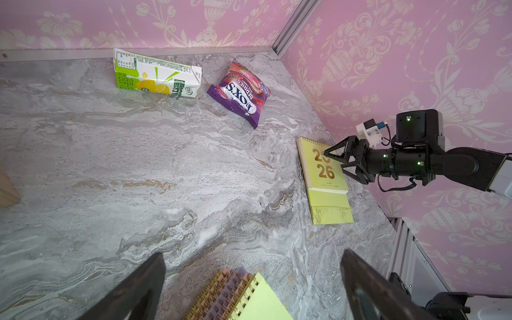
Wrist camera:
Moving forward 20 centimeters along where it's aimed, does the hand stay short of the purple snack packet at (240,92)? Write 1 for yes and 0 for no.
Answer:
1
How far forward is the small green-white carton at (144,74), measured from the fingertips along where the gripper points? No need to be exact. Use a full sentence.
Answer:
Measured along the approach axis, the fingertips are short of the small green-white carton at (144,74) by 26 centimeters.
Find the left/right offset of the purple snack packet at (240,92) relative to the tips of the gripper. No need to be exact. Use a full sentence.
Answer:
The lateral move that lines the hand up with the purple snack packet at (240,92) is 3 centimeters left.
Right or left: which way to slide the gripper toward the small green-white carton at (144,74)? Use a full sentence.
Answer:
Relative to the end effector, the small green-white carton at (144,74) falls on the left.
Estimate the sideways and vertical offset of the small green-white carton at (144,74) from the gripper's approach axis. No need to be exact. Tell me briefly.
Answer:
It's 18 centimeters left and 7 centimeters up.
